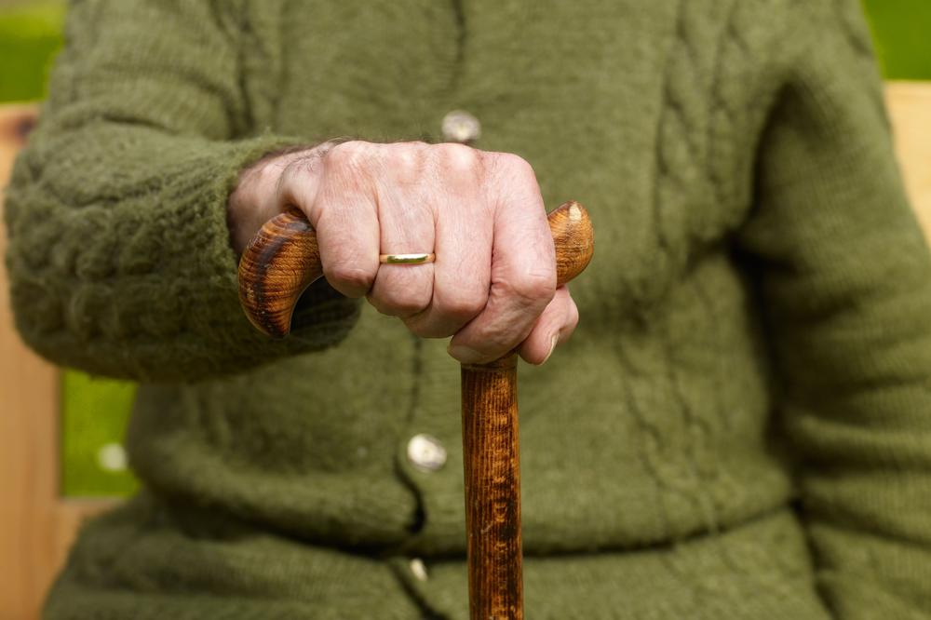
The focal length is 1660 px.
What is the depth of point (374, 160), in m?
0.616
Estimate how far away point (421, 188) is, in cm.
60.8
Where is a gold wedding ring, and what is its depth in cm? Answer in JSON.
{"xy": [406, 259], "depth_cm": 59.6}
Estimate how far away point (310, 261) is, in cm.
61.8
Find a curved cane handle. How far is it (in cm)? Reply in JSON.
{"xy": [301, 262], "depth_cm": 61.5}
